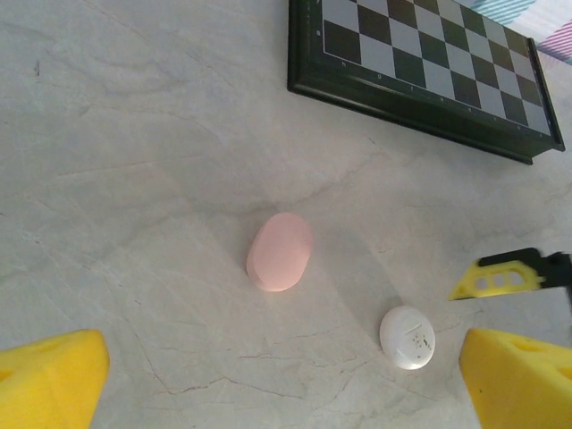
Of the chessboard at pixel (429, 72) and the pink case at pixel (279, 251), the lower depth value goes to the pink case.
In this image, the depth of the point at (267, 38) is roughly 13.7 inches.
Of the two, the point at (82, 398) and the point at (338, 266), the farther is the point at (338, 266).
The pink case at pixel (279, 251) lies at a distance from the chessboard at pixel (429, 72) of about 10.3 inches.
